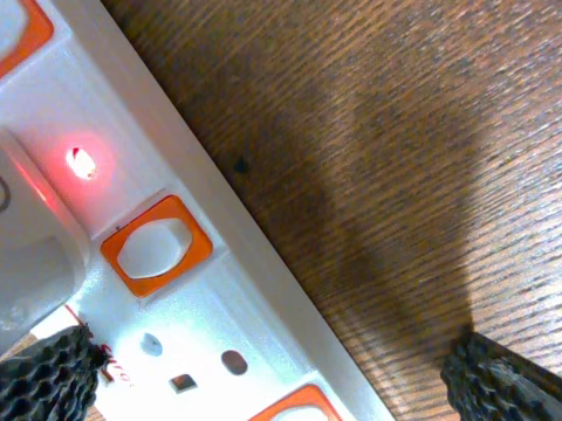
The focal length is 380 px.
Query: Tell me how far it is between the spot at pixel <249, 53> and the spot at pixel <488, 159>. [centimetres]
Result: Roughly 6 centimetres.
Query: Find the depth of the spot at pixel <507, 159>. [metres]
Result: Roughly 0.08 metres.
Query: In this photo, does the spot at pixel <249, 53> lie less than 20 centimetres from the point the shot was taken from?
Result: Yes.
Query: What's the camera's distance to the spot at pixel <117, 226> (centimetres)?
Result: Roughly 8 centimetres.
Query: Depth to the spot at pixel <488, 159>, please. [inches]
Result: Roughly 3 inches.
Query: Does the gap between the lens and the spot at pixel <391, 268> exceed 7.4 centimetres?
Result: Yes.
